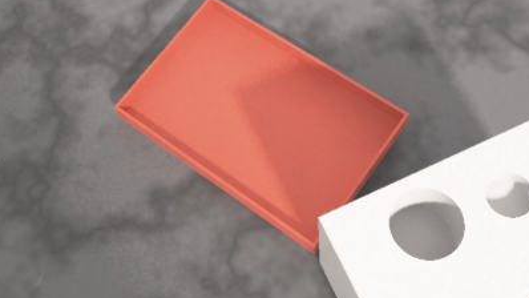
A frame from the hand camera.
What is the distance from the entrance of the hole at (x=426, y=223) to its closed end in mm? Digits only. 25
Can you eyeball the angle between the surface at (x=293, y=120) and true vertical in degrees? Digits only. 90
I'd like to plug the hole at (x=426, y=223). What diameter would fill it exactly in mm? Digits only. 27
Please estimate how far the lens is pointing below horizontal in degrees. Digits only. 68
